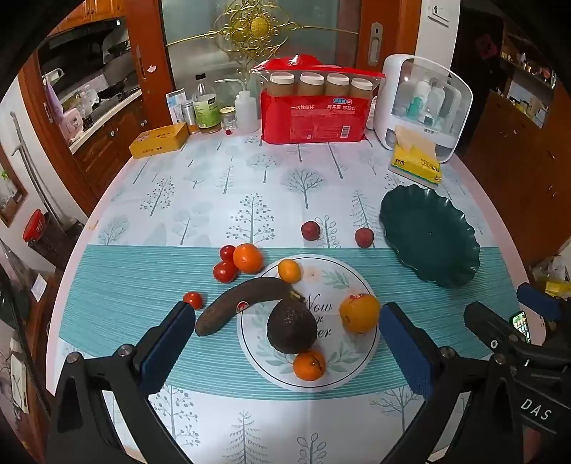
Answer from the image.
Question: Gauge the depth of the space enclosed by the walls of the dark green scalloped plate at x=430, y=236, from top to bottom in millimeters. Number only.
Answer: 18

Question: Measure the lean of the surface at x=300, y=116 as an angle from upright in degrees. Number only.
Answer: 7

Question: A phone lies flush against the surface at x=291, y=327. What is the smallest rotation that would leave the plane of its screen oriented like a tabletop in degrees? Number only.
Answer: 5

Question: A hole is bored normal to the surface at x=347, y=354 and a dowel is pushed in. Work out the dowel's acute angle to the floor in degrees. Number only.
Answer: 90

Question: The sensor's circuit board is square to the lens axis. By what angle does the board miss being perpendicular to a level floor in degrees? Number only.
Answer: 53

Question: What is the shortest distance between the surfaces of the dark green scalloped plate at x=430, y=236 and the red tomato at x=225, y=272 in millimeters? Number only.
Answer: 238

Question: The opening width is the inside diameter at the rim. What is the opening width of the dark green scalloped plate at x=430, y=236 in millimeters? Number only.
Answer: 218

